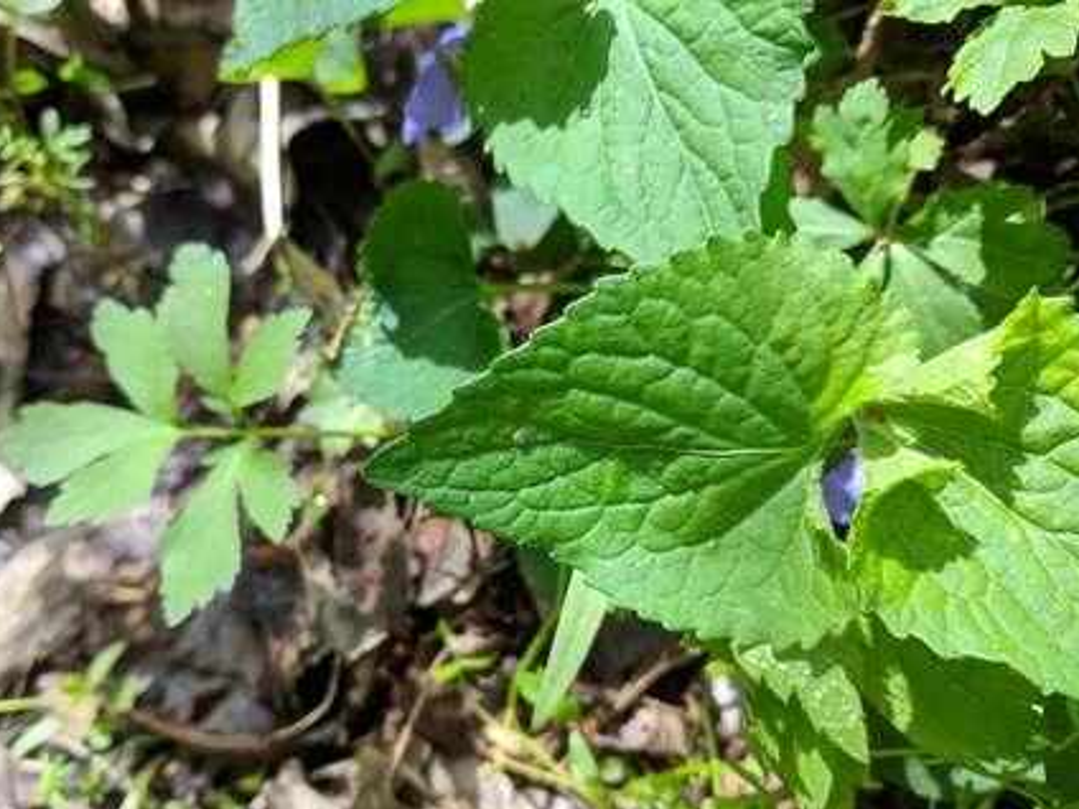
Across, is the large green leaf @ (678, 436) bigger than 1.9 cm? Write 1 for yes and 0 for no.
1
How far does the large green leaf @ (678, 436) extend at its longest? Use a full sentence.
The span of the large green leaf @ (678, 436) along its longest direction is 6.4 cm.
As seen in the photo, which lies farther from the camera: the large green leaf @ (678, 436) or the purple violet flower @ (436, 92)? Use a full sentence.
Between the large green leaf @ (678, 436) and the purple violet flower @ (436, 92), the more distant from the lens is the purple violet flower.
